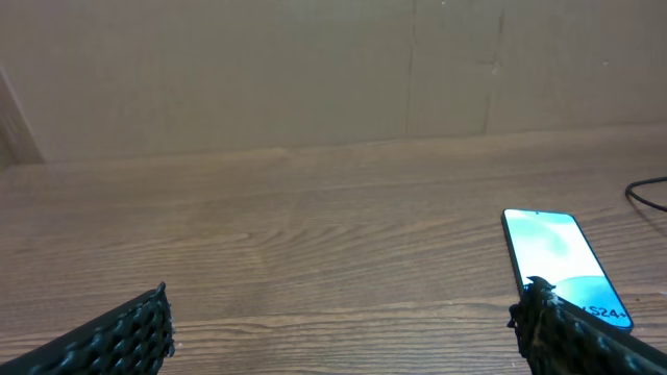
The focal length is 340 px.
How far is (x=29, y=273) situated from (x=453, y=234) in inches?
18.33

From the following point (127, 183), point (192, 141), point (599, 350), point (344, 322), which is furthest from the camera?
point (192, 141)

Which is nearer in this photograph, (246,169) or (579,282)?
(579,282)

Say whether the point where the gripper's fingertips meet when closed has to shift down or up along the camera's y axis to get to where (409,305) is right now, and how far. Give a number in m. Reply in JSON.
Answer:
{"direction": "down", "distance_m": 0.070}

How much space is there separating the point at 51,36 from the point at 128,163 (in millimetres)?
217

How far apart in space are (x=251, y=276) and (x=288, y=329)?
0.253 feet

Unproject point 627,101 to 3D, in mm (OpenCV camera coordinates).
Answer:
(538, -159, 614)

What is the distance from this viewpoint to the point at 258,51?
54.5cm

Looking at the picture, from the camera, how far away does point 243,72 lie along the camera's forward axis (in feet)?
1.83

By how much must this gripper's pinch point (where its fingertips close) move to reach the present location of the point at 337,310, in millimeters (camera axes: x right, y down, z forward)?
(3, 75, 203)

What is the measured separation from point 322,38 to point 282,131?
0.17 m

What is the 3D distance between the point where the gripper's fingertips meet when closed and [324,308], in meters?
0.22

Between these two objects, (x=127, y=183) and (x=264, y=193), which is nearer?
(x=264, y=193)

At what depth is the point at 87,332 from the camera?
0.06 m

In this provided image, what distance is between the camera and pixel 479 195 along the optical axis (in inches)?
17.63

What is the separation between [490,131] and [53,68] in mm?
754

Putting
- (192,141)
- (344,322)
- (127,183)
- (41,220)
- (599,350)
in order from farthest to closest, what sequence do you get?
(192,141)
(127,183)
(41,220)
(344,322)
(599,350)

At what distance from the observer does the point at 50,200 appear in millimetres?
498

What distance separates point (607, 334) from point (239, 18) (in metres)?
0.58

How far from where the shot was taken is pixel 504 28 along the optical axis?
0.55 m

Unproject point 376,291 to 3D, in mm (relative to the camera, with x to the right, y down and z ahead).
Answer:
(39, 96, 315)

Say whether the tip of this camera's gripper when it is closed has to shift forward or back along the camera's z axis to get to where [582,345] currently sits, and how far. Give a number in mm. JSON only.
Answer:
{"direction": "back", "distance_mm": 22}

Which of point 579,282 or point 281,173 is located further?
point 281,173

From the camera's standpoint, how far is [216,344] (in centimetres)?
27.7

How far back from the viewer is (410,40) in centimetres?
54.7

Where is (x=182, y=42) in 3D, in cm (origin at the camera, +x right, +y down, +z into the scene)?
(-24.0, -23.1, 53.2)

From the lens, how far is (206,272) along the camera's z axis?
0.35 meters
